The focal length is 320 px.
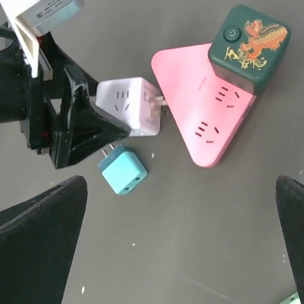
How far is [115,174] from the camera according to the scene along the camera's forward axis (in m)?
0.374

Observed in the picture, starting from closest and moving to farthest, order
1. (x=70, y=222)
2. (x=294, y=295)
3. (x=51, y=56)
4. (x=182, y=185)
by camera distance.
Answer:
1. (x=70, y=222)
2. (x=294, y=295)
3. (x=51, y=56)
4. (x=182, y=185)

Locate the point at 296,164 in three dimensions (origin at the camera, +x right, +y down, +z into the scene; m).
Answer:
(0.147, 0.013, 0.308)

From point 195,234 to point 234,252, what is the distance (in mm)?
46

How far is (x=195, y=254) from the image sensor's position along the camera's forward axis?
34.4cm

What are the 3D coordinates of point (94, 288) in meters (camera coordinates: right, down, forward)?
(-0.069, 0.165, 0.397)

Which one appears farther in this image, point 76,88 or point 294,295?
point 294,295

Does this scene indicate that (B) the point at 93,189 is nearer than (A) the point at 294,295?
No

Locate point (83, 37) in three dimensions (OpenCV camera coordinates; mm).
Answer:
(-98, -166, 463)

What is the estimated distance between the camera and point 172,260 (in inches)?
13.99

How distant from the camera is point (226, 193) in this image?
0.337 metres

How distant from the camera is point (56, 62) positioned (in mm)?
315

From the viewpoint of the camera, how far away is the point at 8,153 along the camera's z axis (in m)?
0.497

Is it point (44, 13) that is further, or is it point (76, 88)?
point (76, 88)

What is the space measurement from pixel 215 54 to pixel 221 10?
139mm

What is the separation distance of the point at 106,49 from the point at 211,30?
151 mm

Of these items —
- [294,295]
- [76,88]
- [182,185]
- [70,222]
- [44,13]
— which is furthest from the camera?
[182,185]

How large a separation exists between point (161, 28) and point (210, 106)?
5.84 inches

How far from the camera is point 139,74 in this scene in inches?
16.14

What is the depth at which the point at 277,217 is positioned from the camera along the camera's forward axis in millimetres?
309

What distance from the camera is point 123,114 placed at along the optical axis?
0.345m

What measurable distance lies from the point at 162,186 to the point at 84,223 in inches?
4.65

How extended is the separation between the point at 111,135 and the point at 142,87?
6.3 cm
